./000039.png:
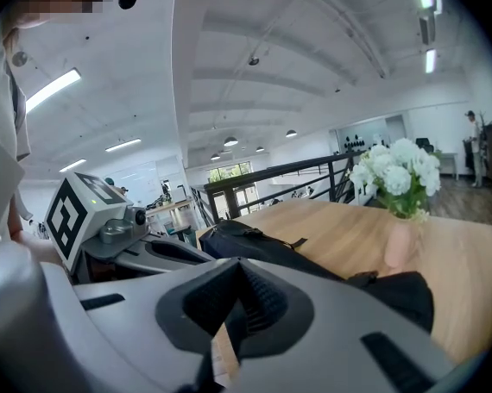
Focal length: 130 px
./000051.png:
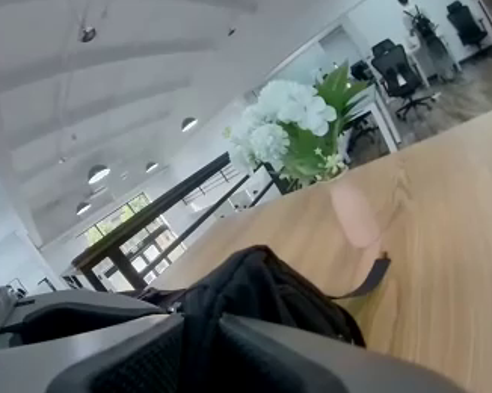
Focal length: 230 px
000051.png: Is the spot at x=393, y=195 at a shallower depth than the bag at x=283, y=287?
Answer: No.
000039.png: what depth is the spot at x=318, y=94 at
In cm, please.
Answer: 385
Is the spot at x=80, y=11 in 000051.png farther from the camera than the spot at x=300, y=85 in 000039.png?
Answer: No.
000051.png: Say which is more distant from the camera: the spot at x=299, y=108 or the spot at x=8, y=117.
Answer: spot at x=8, y=117
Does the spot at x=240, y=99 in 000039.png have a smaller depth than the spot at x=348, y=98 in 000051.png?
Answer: No.
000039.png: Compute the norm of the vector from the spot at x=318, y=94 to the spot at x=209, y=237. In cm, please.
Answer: 605
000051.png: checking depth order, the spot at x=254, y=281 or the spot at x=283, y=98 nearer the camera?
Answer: spot at x=254, y=281
